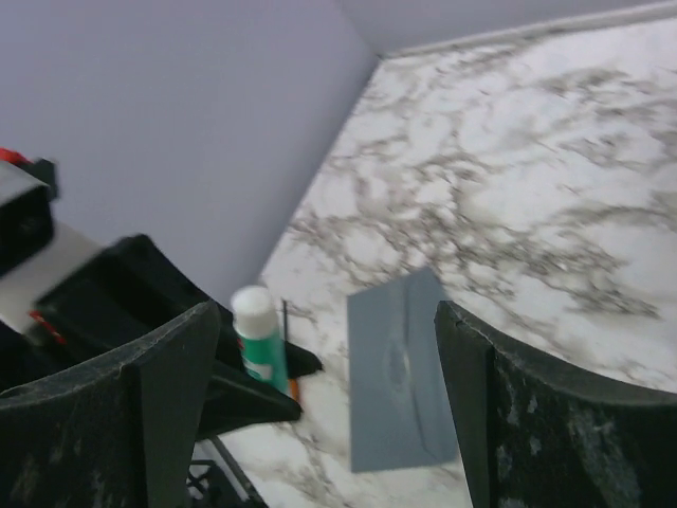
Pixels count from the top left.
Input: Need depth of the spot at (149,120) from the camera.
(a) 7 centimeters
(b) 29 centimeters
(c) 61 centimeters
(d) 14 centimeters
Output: c
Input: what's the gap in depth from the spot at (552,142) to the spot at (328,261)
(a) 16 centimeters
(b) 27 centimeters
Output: a
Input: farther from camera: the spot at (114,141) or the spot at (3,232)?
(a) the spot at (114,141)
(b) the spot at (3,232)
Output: a
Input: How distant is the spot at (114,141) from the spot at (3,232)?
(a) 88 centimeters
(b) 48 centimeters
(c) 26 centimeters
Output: b
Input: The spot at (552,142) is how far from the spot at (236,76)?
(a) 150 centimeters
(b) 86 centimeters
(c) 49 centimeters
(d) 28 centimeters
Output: c
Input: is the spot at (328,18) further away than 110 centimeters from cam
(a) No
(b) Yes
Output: a
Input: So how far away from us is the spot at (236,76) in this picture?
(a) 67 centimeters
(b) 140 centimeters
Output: a
